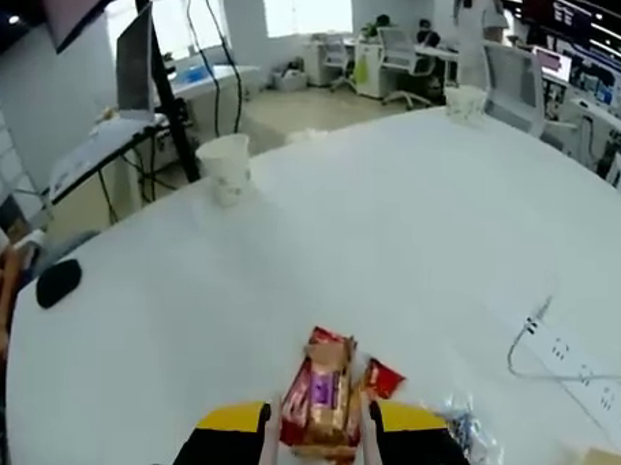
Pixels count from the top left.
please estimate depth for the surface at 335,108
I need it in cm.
~318.3 centimetres
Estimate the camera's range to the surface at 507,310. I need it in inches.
~8.9 inches
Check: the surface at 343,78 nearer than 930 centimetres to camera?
yes
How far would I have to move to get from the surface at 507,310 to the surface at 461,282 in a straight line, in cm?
~5.6 centimetres
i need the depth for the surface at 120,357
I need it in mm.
~229 millimetres
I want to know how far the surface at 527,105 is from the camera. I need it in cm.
~103.5 centimetres
